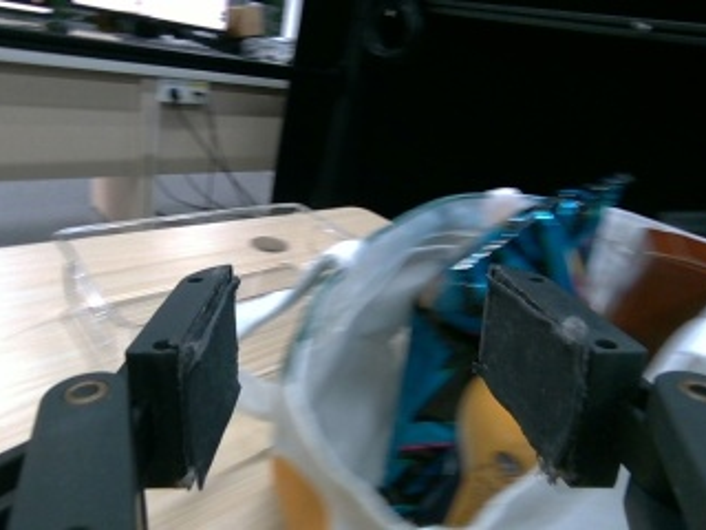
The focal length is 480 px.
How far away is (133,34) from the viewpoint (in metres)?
1.802

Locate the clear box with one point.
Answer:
(107, 290)

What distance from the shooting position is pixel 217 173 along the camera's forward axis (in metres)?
1.875

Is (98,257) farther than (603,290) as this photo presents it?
Yes

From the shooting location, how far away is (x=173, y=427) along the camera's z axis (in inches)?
2.67

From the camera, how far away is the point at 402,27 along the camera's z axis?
53.00 inches

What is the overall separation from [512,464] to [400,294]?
0.085m

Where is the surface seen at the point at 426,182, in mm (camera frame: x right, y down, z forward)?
(218, -248, 1455)

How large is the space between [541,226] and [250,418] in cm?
23.6

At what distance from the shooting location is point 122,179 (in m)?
1.823

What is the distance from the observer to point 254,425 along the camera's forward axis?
34.0cm

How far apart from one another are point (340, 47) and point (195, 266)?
1.135m

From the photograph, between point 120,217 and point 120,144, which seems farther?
point 120,217

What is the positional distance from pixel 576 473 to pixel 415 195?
56.77 inches

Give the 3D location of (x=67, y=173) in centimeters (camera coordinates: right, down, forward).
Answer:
(-94.3, -30.2, 151.4)

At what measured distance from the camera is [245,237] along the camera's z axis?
0.625 m

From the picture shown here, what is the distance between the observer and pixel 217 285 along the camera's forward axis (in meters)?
0.088

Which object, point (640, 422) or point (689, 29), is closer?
point (640, 422)
